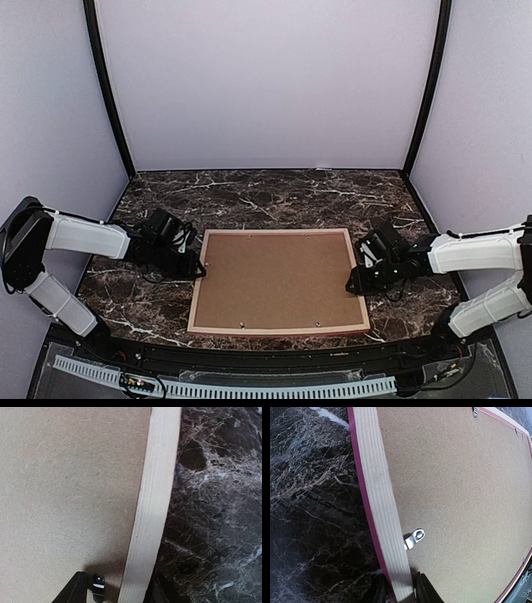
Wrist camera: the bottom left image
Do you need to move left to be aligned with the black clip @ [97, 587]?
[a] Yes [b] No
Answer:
a
